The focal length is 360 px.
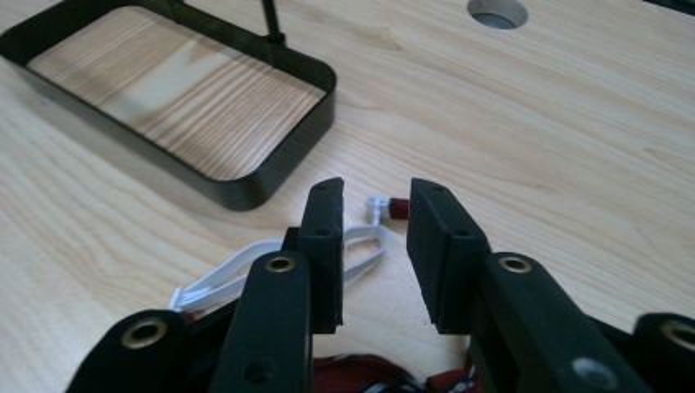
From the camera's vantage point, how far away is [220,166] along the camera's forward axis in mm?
198

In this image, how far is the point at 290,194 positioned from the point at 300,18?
0.530 feet

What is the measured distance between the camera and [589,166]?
0.696 feet

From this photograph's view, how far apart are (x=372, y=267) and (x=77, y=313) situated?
0.456ft

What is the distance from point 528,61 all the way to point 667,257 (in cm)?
15.5

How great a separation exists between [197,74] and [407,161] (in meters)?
0.148

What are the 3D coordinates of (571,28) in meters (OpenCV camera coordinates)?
(0.178, -0.134, 0.281)

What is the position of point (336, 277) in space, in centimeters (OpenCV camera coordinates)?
(-0.2, 1.8, 7.7)

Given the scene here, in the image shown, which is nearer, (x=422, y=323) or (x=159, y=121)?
(x=422, y=323)

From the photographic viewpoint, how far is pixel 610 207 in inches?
7.80

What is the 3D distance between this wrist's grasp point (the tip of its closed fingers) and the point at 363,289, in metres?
0.071

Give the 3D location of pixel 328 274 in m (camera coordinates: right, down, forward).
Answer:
(-0.004, 0.017, 0.076)

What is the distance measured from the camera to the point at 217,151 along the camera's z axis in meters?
0.202

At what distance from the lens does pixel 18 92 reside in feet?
0.771

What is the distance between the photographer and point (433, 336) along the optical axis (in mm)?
162

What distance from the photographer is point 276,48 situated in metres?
0.220

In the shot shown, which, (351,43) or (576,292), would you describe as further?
(351,43)

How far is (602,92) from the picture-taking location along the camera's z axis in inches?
9.62

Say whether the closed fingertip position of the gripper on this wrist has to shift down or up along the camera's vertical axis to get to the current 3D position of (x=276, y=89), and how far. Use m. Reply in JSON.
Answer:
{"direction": "up", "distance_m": 0.075}

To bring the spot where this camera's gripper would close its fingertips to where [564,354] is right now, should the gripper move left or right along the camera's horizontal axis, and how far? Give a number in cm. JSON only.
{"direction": "right", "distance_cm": 2.1}

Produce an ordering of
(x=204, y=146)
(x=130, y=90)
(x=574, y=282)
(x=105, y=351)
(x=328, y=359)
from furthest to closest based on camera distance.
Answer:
1. (x=130, y=90)
2. (x=204, y=146)
3. (x=574, y=282)
4. (x=328, y=359)
5. (x=105, y=351)

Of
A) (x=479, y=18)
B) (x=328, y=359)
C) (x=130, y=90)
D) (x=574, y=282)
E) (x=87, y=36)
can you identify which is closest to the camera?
(x=328, y=359)

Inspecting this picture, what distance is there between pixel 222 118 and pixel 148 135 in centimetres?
4.3

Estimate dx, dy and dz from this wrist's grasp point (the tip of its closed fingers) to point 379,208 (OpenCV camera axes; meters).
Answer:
(0.008, 0.000, 0.074)

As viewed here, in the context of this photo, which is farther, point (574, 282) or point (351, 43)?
point (351, 43)

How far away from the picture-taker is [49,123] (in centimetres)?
22.1
